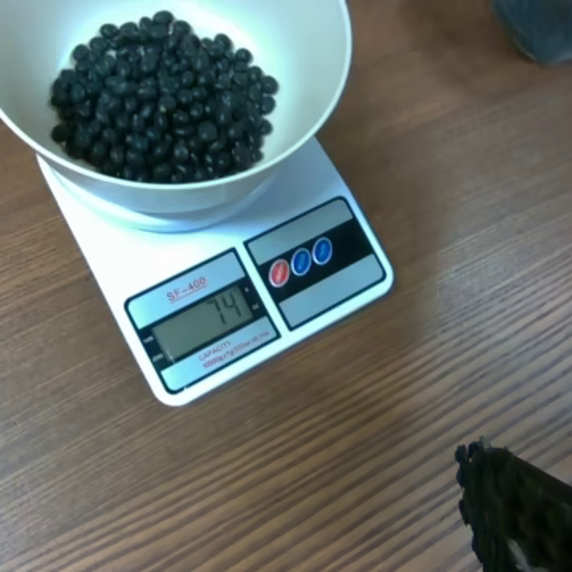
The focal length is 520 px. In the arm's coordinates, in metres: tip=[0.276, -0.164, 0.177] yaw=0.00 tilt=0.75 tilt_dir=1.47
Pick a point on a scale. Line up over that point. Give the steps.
Scale: at (228, 280)
Where the gripper would land: (200, 451)
Offset right in the picture ≈ 0.012 m
Offset up in the picture ≈ 0.089 m
Picture right, in the arm's axes = (cos(yaw), sin(yaw)) = (cos(0.00), sin(0.00)) = (1.000, 0.000)
Picture up, in the arm's axes = (-sin(yaw), cos(yaw)) = (0.000, 1.000)
Move = offset right * picture right + offset up * picture up = 0.012 * (1.000, 0.000) + 0.089 * (0.000, 1.000) = (0.012, 0.089) m
New position = tip + move = (0.276, -0.164) + (0.012, 0.089) = (0.288, -0.075) m
Length of the move = sqrt(0.012^2 + 0.089^2) = 0.090 m
Lined up already (within 0.02 m)? 0.090 >= 0.02, so no
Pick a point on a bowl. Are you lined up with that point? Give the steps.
Bowl: at (23, 32)
Where the gripper would land: (200, 451)
Offset right in the picture ≈ -0.095 m
Offset up in the picture ≈ 0.195 m
Picture right, in the arm's axes = (cos(yaw), sin(yaw)) = (cos(0.00), sin(0.00)) = (1.000, 0.000)
Picture up, in the arm's axes = (-sin(yaw), cos(yaw)) = (0.000, 1.000)
Move = offset right * picture right + offset up * picture up = -0.095 * (1.000, 0.000) + 0.195 * (0.000, 1.000) = (-0.095, 0.195) m
New position = tip + move = (0.276, -0.164) + (-0.095, 0.195) = (0.181, 0.031) m
Length of the move = sqrt((-0.095)^2 + 0.195^2) = 0.217 m
Lined up (within 0.02 m)? 0.217 >= 0.02, so no
